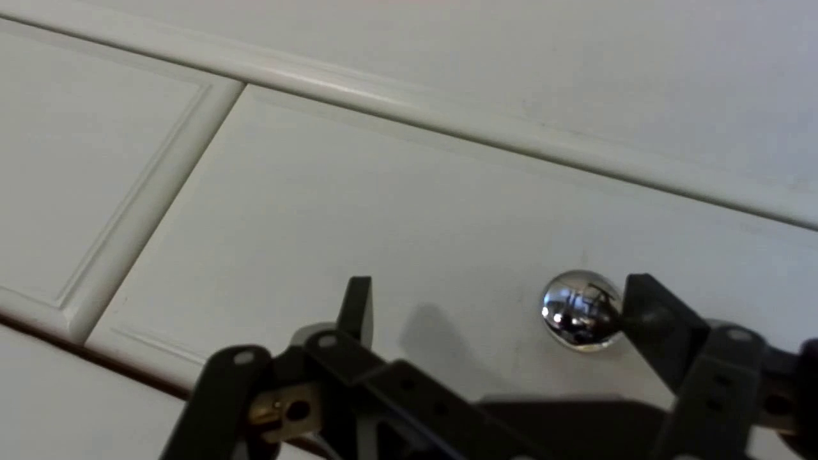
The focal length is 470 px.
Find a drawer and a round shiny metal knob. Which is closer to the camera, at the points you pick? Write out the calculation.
Drawer: pixel (112, 114), depth ≈ 23.8 cm
Round shiny metal knob: pixel (580, 305), depth ≈ 17.0 cm
Comparison: 17.0 < 23.8
Answer: round shiny metal knob
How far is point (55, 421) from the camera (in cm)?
17.1
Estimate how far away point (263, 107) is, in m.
0.236
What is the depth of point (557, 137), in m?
0.219
